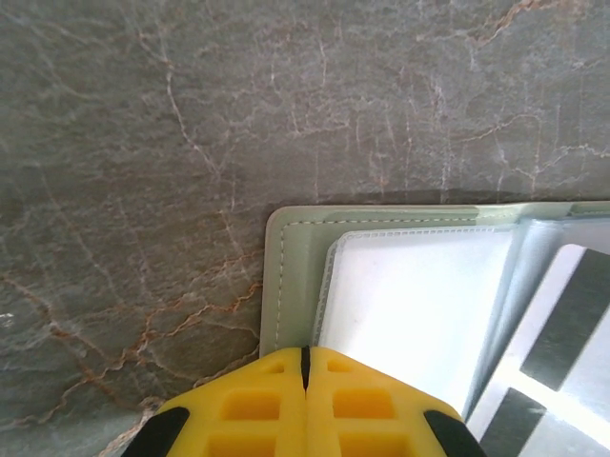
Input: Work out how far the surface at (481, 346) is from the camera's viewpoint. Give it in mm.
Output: 121 mm
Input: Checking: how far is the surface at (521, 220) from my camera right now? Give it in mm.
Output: 111 mm
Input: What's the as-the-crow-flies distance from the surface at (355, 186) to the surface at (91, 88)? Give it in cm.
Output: 6 cm
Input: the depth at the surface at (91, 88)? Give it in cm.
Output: 6 cm
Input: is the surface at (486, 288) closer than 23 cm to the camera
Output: yes
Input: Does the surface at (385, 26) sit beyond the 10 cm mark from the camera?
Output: no
